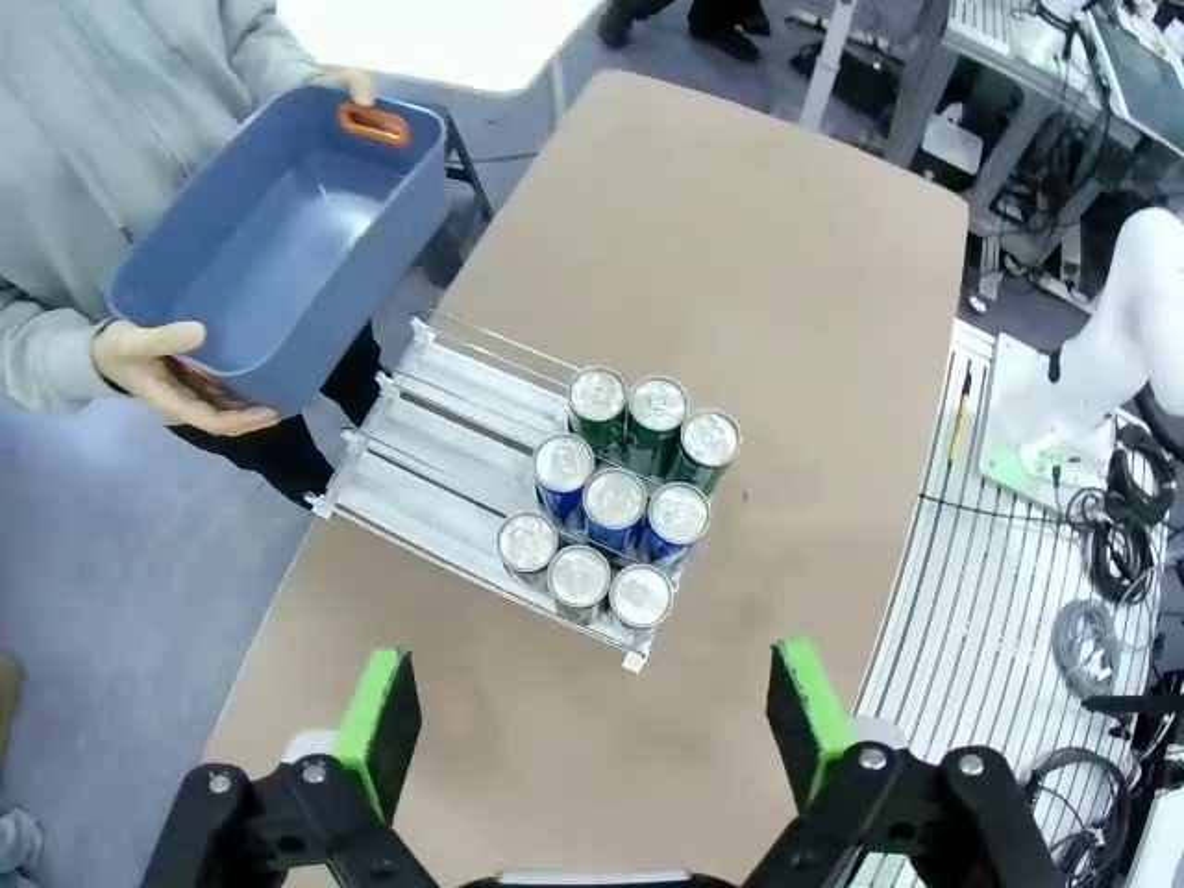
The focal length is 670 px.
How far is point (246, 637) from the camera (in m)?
1.465
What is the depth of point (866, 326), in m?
0.757
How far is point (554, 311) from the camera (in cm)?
76.0
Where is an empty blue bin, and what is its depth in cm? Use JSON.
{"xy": [278, 243], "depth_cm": 54.6}
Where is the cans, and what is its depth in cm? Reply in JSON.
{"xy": [609, 511], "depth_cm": 53.6}
